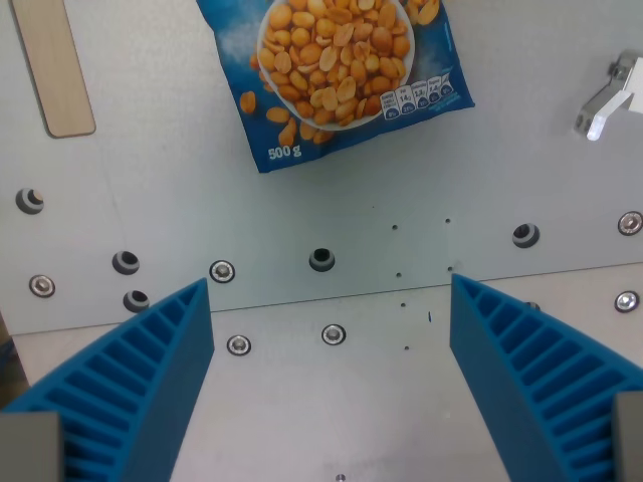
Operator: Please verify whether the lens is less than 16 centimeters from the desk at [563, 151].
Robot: No.
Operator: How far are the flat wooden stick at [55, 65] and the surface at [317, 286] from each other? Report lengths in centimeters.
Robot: The distance is about 22 centimeters.
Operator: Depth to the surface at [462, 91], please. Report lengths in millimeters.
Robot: 362 millimeters or so.
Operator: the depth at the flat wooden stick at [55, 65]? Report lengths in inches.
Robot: 15 inches, roughly.
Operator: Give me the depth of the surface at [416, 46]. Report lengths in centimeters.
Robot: Looks like 34 centimeters.
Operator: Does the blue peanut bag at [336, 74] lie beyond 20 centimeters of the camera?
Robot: Yes.
